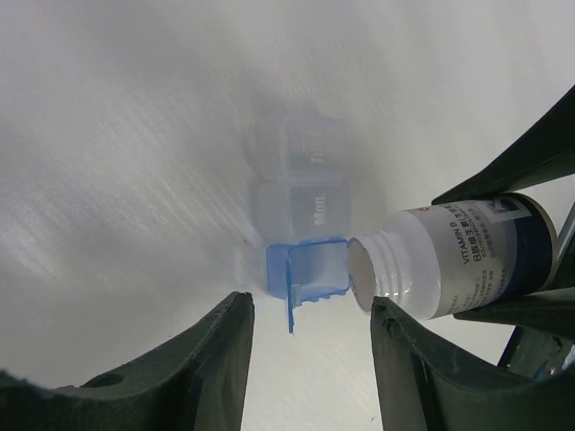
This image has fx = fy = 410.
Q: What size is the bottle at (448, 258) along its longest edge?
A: My estimate is 0.090 meters.
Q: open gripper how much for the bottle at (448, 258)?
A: Somewhere near 0.046 meters.
